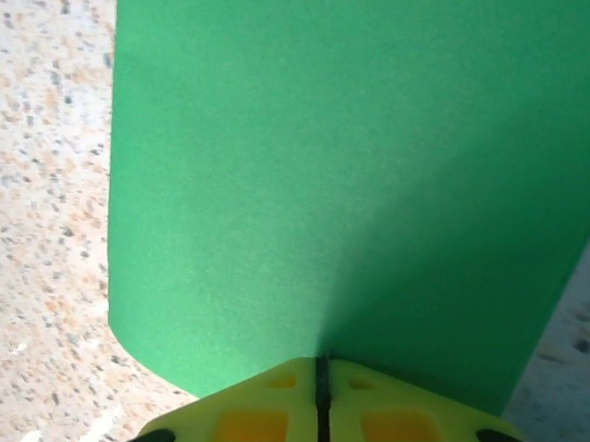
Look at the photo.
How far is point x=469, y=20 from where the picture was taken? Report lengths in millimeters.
Roughly 60mm
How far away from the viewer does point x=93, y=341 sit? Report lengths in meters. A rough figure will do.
Roughly 0.14m
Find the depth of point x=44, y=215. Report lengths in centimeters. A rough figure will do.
Roughly 13cm
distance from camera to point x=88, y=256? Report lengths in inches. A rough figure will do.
Roughly 5in
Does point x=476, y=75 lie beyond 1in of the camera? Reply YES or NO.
YES
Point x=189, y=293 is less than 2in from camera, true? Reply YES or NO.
NO
